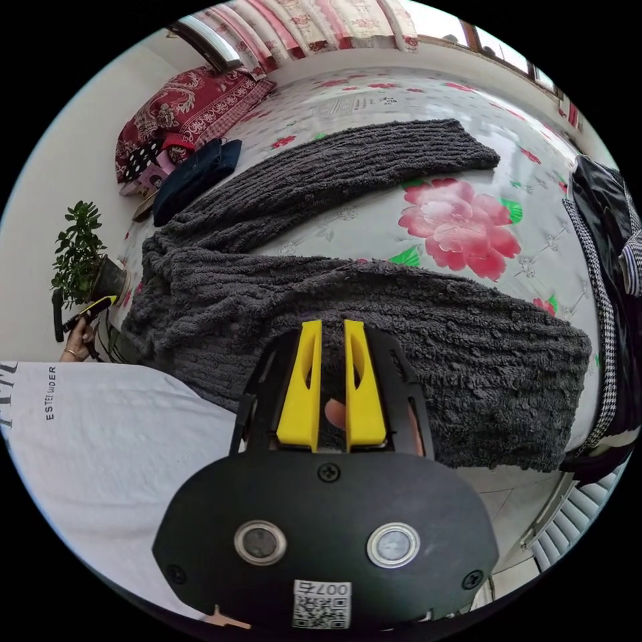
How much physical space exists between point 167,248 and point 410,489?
563mm

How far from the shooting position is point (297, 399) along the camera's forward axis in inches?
2.89

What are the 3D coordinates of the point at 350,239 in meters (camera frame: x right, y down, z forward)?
(0.043, -0.141, 0.272)

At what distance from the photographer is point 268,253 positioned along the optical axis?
309 millimetres

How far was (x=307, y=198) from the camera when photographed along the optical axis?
28.0 centimetres

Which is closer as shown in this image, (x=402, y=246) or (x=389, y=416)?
(x=389, y=416)

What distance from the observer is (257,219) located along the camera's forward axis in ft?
1.005

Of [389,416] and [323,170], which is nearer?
[389,416]

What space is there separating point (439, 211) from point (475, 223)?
0.065m

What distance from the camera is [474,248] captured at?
21.3 centimetres

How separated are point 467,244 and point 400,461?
30.8 cm

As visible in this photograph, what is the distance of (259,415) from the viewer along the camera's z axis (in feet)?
0.219

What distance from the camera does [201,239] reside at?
339 mm

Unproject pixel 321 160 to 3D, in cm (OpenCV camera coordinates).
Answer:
(-0.4, -35.9, 30.4)

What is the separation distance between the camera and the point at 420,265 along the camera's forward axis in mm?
234

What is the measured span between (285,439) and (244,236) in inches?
13.82

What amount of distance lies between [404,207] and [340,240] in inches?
4.94

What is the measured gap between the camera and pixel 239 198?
0.345m

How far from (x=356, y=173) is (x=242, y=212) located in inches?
8.96

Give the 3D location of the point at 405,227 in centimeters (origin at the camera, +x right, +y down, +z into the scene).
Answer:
(12.8, -16.0, 25.1)

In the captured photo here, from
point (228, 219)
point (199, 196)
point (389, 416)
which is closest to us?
point (389, 416)

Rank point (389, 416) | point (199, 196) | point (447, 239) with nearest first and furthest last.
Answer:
point (389, 416)
point (447, 239)
point (199, 196)

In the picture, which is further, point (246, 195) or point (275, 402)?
point (246, 195)
